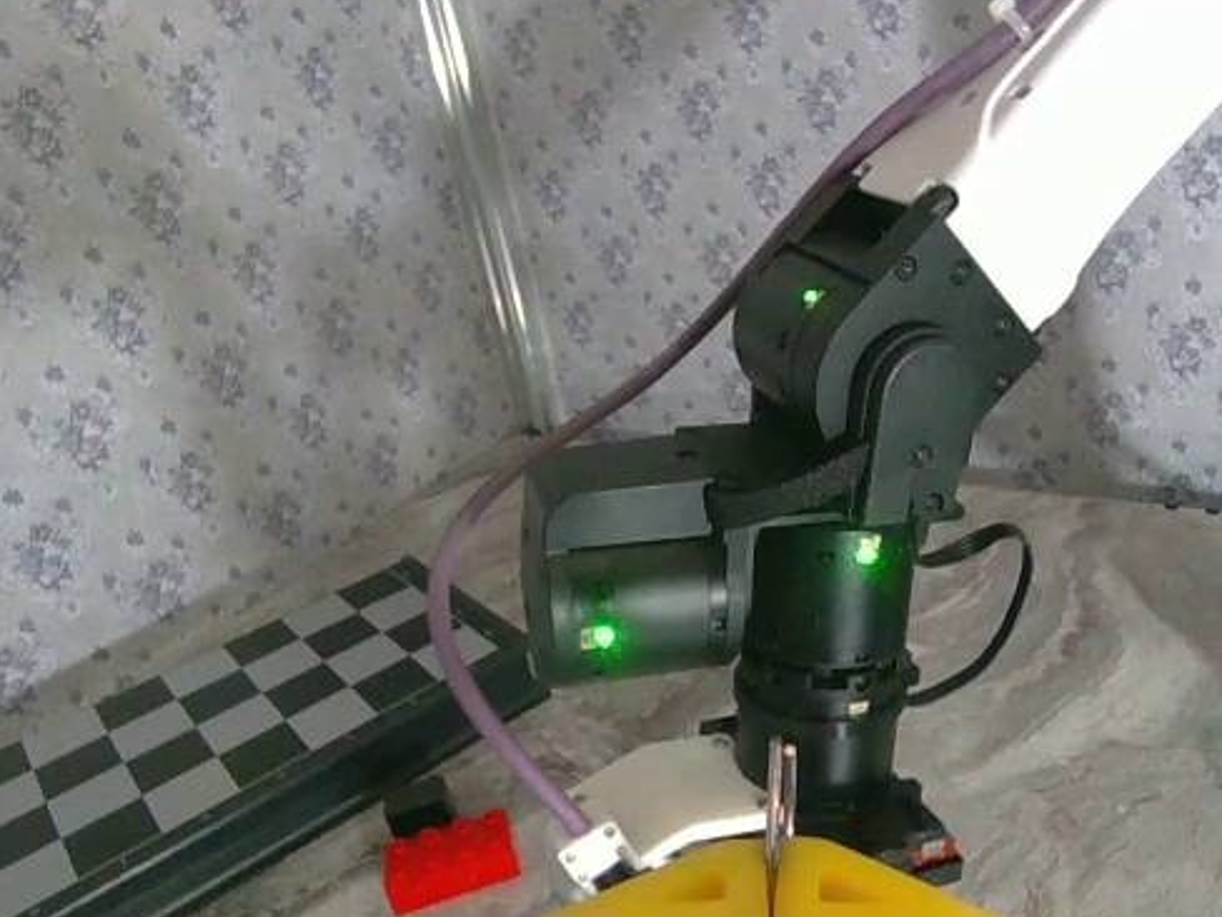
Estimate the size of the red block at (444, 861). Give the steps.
Real size ≈ 6.4 cm
Opposite edges: (385, 882), (513, 839)
Size in pixels = sqrt((513 - 385)^2 + (882 - 839)^2) = 135 px
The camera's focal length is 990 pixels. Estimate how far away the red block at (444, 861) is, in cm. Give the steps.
Depth = focal length * real size / size in pixels = 990 * 6.4 / 135 = 46.9 cm
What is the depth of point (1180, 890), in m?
0.44
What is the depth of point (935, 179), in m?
0.27
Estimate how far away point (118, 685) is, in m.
0.70
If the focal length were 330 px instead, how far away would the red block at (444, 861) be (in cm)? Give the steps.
Depth = focal length * real size / size in pixels = 330 * 6.4 / 135 = 15.6 cm
